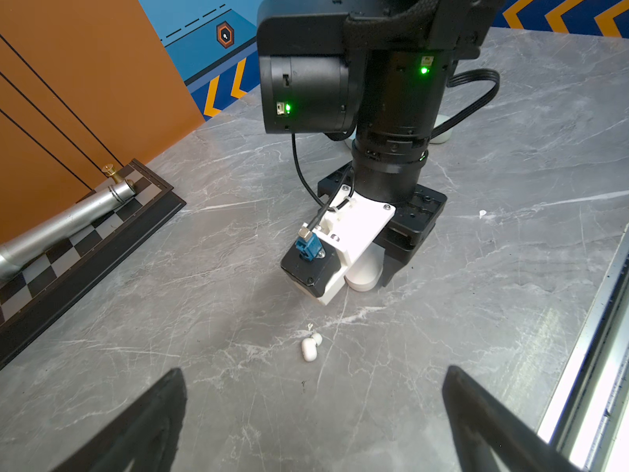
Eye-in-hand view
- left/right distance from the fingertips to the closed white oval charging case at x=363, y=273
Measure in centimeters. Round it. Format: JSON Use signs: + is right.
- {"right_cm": 5}
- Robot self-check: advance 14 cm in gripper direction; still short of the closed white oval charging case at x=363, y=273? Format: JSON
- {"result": true}
